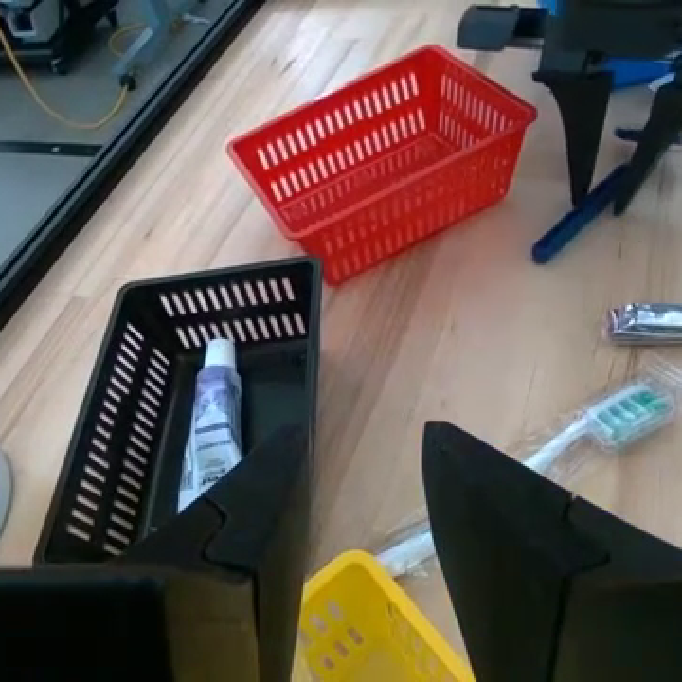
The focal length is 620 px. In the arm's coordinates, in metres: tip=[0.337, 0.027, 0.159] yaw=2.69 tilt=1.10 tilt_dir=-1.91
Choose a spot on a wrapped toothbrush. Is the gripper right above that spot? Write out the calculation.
Wrapped toothbrush: at (614, 415)
Spot straight below the gripper: (425, 640)
Gap right in the picture ≈ 0.088 m
Gap up in the picture ≈ 0.095 m
Picture right, in the arm's axes = (cos(yaw), sin(yaw)) = (cos(2.69), sin(2.69)) = (-0.900, 0.436)
Picture up, in the arm's axes = (-sin(yaw), cos(yaw)) = (-0.436, -0.900)
Move = gap right × picture right + gap up × picture up = 0.088 × (-0.900, 0.436) + 0.095 × (-0.436, -0.900) = (-0.121, -0.047) m
New position = tip + move = (0.337, 0.027) + (-0.121, -0.047) = (0.216, -0.020) m
Distance to move = √((-0.121)² + (-0.047)²) = 0.130 m
Lined up (within 0.02 m)? 0.130 ≥ 0.02, so no
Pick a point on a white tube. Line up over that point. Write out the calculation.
White tube: at (215, 415)
Spot straight below the gripper: (425, 640)
Gap right in the picture ≈ -0.093 m
Gap up in the picture ≈ 0.121 m
Picture right, in the arm's axes = (cos(yaw), sin(yaw)) = (cos(2.69), sin(2.69)) = (-0.900, 0.436)
Picture up, in the arm's axes = (-sin(yaw), cos(yaw)) = (-0.436, -0.900)
Move = gap right × picture right + gap up × picture up = -0.093 × (-0.900, 0.436) + 0.121 × (-0.436, -0.900) = (0.031, -0.149) m
New position = tip + move = (0.337, 0.027) + (0.031, -0.149) = (0.368, -0.122) m
Distance to move = √(0.031² + (-0.149)²) = 0.152 m
Lined up already (within 0.02 m)? 0.152 ≥ 0.02, so no
